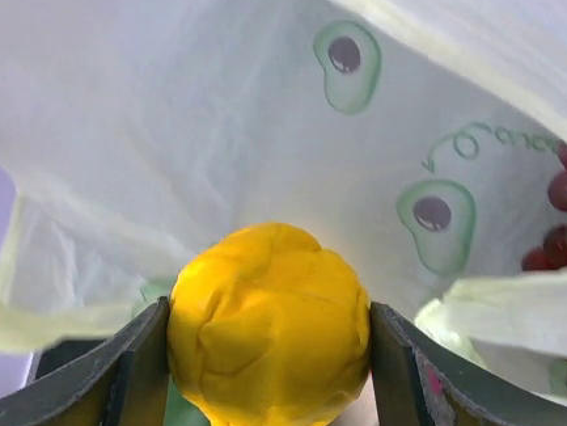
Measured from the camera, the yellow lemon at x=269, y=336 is 12cm away.
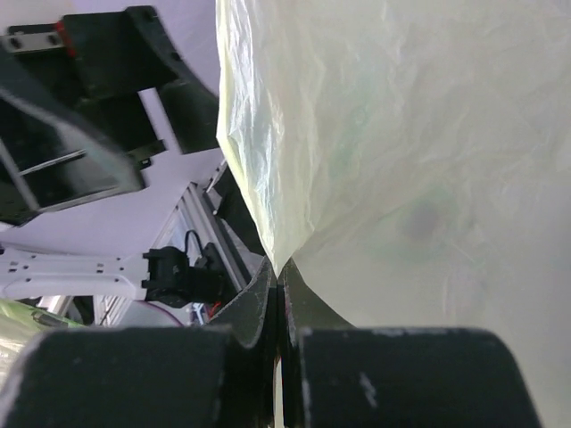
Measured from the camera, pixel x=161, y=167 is 80cm away.
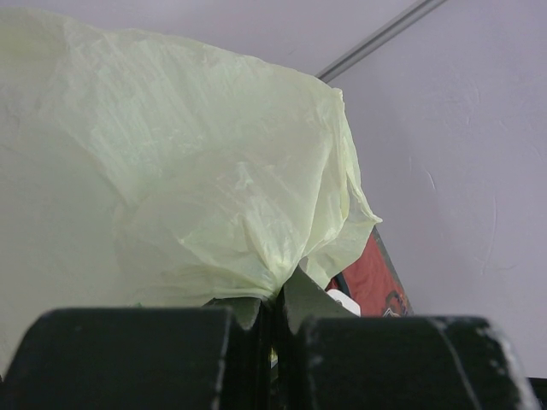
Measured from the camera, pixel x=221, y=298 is 9cm away.
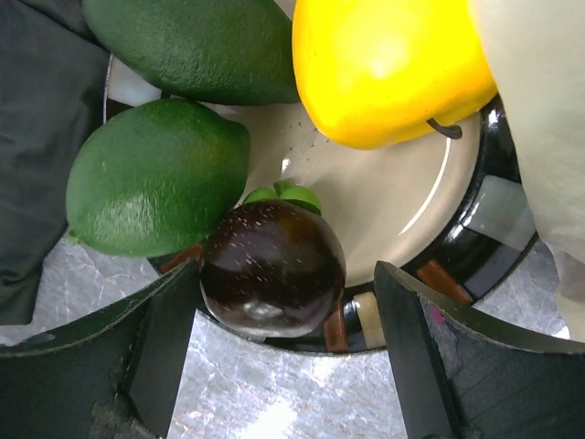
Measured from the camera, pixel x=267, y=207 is 15cm away.
